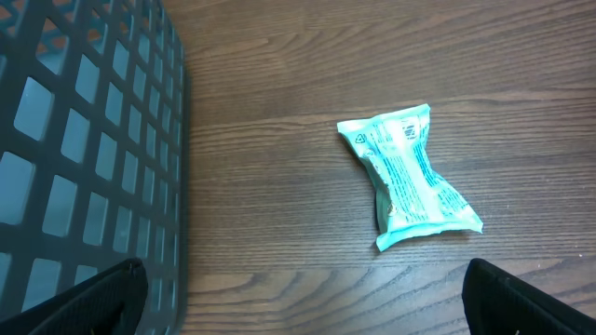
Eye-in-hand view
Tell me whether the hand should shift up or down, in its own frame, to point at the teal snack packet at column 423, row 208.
down
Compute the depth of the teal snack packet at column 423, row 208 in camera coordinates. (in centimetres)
23.5 centimeters
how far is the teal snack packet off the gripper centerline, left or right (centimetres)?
9.7 centimeters to the right
